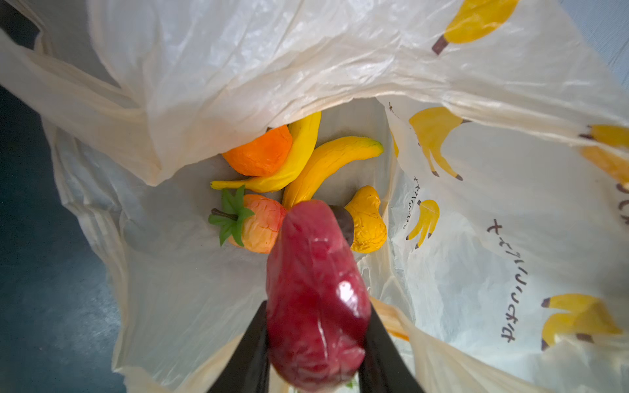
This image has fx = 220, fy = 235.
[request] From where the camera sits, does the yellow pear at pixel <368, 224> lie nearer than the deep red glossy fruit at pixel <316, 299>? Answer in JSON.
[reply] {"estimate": false}
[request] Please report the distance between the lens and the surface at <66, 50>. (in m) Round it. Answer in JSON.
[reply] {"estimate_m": 0.12}
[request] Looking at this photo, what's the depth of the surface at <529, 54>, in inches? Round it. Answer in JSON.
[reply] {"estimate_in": 3}
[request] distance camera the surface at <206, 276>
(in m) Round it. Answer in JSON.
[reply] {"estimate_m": 0.20}
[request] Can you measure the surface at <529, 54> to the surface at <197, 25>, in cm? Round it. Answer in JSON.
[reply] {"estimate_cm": 12}
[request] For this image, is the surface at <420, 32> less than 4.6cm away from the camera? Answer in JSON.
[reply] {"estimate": false}
